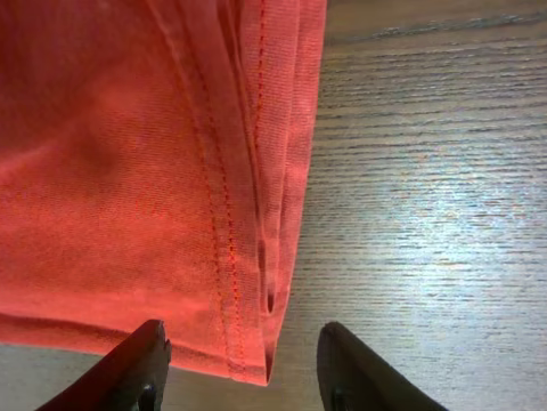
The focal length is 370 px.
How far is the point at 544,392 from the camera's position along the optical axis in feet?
0.555

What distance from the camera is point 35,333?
14.4 centimetres

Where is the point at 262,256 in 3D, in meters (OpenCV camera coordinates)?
(-0.004, 0.016, 0.120)

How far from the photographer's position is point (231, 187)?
0.354 feet

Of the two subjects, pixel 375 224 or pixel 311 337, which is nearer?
pixel 375 224

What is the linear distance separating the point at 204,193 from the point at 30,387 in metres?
0.163

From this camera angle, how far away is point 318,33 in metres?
0.094

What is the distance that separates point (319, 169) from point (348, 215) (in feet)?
0.065

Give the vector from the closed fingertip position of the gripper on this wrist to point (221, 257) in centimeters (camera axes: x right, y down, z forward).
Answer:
(-0.9, -1.8, 2.5)

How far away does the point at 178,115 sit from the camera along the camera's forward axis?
0.098 meters

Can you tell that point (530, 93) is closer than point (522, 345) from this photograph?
Yes

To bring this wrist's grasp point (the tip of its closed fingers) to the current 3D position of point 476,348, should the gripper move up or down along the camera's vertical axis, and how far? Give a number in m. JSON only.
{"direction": "down", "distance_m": 0.023}

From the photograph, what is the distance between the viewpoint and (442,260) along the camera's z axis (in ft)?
0.437

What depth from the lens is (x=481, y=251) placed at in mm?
131

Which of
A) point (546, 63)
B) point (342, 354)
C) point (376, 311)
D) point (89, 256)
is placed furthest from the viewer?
point (376, 311)

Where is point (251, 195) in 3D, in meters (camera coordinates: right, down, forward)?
(-0.007, -0.003, 0.109)

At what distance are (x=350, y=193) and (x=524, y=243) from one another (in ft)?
0.202

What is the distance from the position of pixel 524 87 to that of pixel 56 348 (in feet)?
0.617

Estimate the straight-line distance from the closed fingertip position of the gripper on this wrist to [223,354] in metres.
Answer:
0.051

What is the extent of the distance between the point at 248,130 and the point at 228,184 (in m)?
0.017

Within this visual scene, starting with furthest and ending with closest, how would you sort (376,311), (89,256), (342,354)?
(376,311)
(89,256)
(342,354)

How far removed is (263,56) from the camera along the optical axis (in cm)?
9.2

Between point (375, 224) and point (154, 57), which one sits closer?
point (154, 57)

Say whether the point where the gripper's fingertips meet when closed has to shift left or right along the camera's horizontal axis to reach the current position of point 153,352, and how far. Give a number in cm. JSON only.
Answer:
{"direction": "left", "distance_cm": 1.8}

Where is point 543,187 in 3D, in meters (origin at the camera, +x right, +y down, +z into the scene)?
(0.081, -0.005, 0.118)

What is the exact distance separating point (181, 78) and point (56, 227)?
0.068 m

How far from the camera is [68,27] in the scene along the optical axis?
8.8cm
